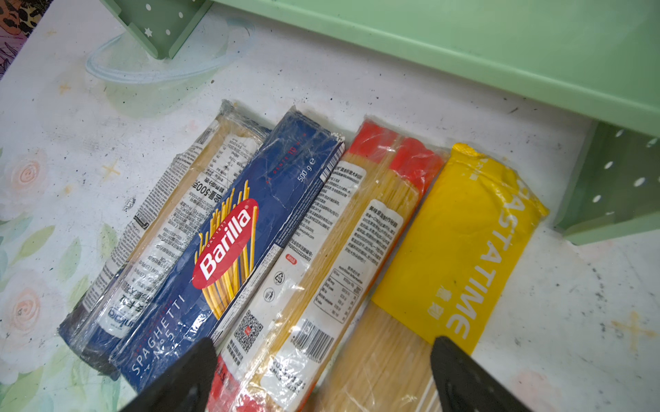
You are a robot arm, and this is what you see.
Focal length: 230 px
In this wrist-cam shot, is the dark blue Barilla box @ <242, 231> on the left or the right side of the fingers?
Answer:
Left.
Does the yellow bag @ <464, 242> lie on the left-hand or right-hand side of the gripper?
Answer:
Right.
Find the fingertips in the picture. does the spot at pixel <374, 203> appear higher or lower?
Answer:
Higher.
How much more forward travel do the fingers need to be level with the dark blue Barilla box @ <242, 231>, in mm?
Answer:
110 millimeters.
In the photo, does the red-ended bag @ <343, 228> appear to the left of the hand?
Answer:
No.
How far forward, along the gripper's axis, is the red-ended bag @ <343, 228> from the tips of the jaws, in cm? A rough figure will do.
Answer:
11 centimeters.
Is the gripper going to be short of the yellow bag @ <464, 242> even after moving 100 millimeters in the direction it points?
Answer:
No.
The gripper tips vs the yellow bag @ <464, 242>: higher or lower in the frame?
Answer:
Lower.
